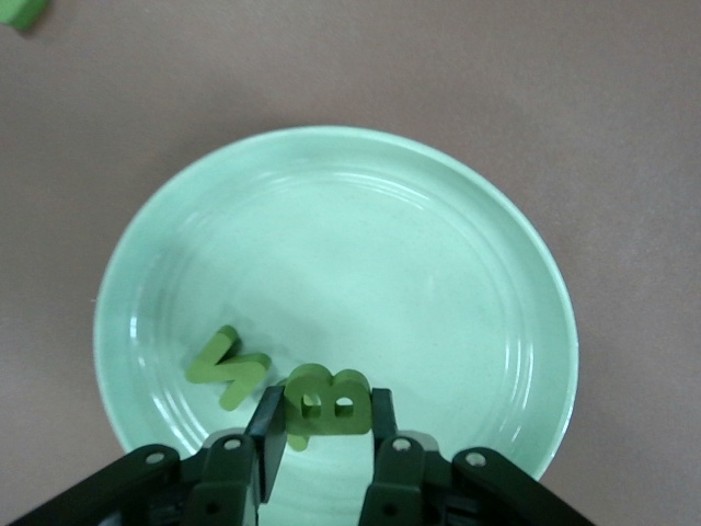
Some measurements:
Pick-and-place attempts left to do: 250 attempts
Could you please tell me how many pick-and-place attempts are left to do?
There are 250 attempts left to do.
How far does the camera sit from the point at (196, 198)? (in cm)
Around 16.6 cm.
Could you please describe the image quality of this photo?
The photo is slightly soft and grainy, but the main objects are still clear enough to make out.
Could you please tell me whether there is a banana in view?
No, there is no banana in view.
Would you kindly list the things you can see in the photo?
I can see a pale green plate, some green letter-shaped pieces, black gripper fingers, a plain brownish-grey surface and part of a green object at the top left corner.
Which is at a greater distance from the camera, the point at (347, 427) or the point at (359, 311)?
The point at (359, 311) is deeper.
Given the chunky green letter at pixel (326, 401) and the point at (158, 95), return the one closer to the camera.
Going with the chunky green letter at pixel (326, 401).
